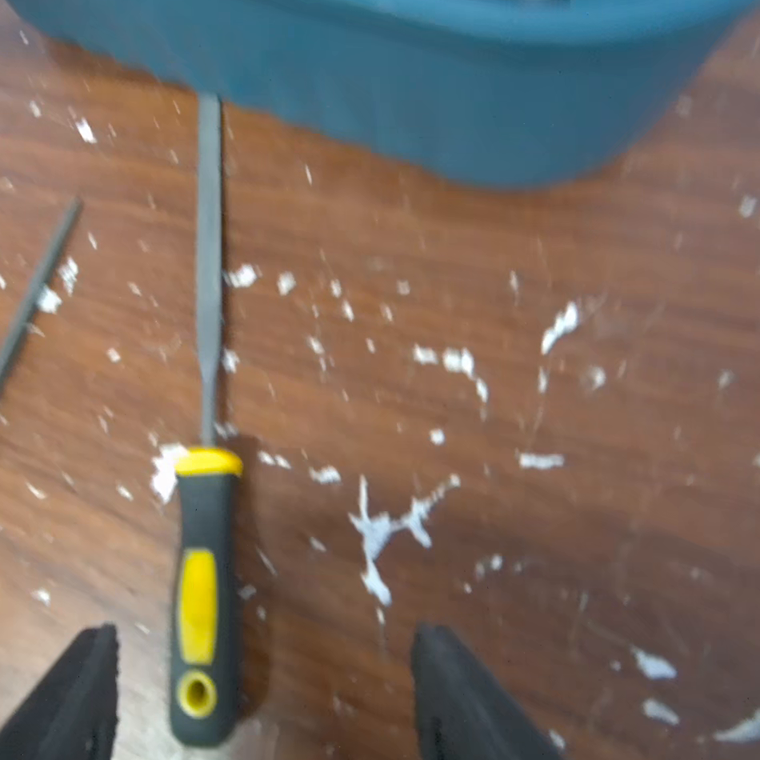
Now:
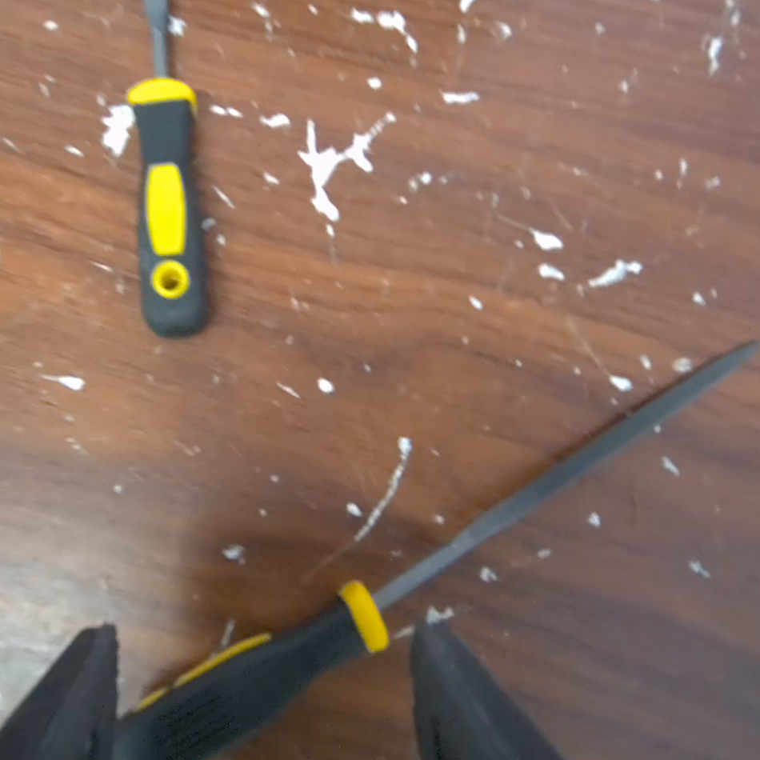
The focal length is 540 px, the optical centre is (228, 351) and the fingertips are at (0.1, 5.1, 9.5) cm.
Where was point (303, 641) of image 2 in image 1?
out of view
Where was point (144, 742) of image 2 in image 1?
out of view
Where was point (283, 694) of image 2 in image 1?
out of view
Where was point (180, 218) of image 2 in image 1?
[211, 618]
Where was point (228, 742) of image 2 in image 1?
out of view
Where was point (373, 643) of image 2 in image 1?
out of view
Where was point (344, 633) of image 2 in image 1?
out of view
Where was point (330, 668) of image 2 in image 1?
out of view
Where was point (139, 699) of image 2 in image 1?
out of view
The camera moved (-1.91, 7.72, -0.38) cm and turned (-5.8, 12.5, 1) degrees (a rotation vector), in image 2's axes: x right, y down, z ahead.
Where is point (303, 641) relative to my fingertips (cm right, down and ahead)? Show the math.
Match in image 1: out of view, so can't triangulate
Depth ≈ 11.8 cm
Right of the camera ≈ 1.6 cm
Down from the camera ≈ 5.9 cm
From the fingertips = (right, down, depth) − fingertips = (1.6, 5.9, 11.8) − (0.1, 5.1, 9.5) = (1.5, 0.8, 2.3) cm
Between the fingers? no
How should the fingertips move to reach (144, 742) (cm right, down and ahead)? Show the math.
Match in image 1: out of view, so can't triangulate
Depth ≈ 11.3 cm
Right of the camera ≈ -1.8 cm
Down from the camera ≈ 7.6 cm
From the fingertips = (right, down, depth) − fingertips = (-1.8, 7.6, 11.3) − (0.1, 5.1, 9.5) = (-1.9, 2.5, 1.8) cm
Between the fingers? no
